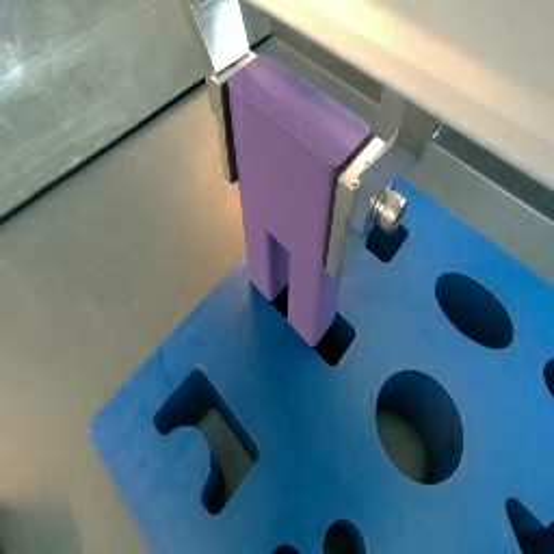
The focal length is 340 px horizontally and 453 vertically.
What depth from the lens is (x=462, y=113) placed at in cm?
7.0

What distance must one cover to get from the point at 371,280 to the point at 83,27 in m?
0.33

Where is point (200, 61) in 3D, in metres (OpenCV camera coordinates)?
(-0.081, -0.186, 0.386)

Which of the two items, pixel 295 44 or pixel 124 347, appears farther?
pixel 295 44

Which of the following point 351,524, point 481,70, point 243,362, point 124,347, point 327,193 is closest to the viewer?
point 481,70

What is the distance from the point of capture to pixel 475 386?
174mm

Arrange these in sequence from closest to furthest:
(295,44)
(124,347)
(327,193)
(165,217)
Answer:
(327,193)
(124,347)
(165,217)
(295,44)

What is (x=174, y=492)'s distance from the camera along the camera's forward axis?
0.16 metres

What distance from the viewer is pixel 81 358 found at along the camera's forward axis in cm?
24.1

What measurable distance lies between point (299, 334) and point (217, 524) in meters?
0.08

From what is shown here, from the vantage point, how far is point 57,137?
0.32m

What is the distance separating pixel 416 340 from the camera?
0.611 ft

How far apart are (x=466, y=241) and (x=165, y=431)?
202 mm

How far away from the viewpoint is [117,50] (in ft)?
1.13

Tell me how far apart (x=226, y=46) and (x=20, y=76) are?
0.29 metres

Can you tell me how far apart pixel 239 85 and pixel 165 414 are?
130 millimetres

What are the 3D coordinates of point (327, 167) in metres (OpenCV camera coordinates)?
(0.018, -0.026, 0.108)

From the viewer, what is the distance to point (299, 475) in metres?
0.16

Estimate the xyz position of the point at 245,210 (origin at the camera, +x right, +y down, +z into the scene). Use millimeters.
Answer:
(-12, -24, 164)

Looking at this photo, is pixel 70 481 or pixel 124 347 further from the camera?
pixel 124 347

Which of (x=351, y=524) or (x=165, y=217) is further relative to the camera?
(x=165, y=217)

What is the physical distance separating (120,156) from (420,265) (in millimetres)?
289

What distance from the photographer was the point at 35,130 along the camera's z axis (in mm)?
313
